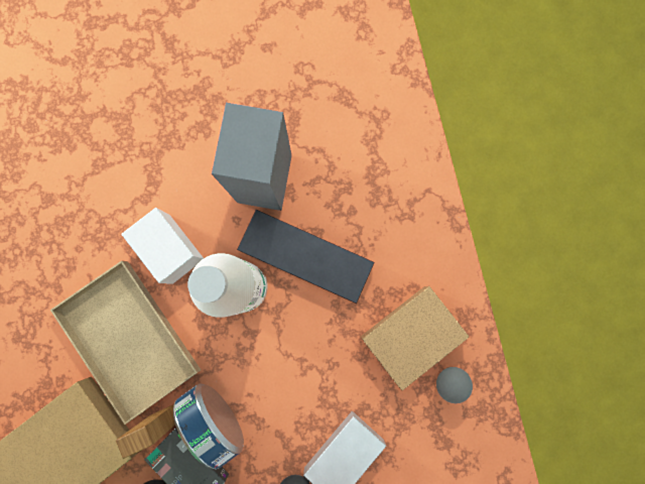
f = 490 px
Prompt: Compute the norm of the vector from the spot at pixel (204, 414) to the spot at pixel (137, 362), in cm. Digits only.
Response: 13.2

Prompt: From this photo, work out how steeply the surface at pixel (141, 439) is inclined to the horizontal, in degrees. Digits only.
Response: 0

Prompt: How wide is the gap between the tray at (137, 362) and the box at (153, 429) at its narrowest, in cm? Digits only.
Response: 0.8

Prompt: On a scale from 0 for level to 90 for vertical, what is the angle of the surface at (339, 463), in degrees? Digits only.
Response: 0

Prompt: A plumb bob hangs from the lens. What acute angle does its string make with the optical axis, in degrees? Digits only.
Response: 6

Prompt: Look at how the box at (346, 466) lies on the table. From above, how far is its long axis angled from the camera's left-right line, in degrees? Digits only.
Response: 49

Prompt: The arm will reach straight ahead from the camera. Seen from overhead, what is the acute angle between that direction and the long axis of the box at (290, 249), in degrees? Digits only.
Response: 69

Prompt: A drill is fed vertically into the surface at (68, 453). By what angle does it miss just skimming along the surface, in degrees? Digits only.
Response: 90

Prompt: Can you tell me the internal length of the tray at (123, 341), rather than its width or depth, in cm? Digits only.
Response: 15.2

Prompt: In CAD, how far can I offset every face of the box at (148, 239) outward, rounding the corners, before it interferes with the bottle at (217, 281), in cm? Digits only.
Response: 2.8

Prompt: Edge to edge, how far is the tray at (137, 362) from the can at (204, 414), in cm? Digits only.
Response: 1.6

